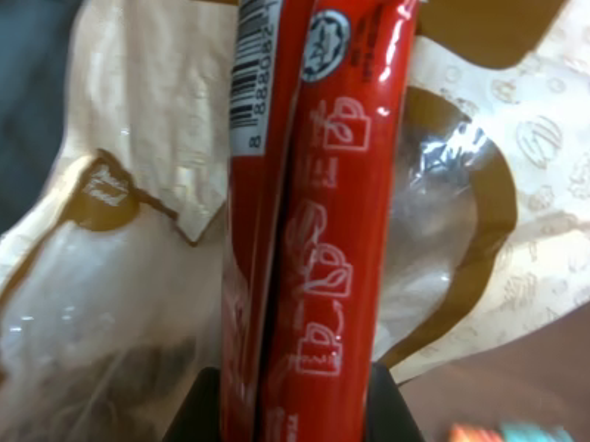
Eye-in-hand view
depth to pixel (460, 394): 499 mm.
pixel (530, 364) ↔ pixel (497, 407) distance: 64 mm.
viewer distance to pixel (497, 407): 503 mm.
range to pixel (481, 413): 498 mm.
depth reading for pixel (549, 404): 518 mm.
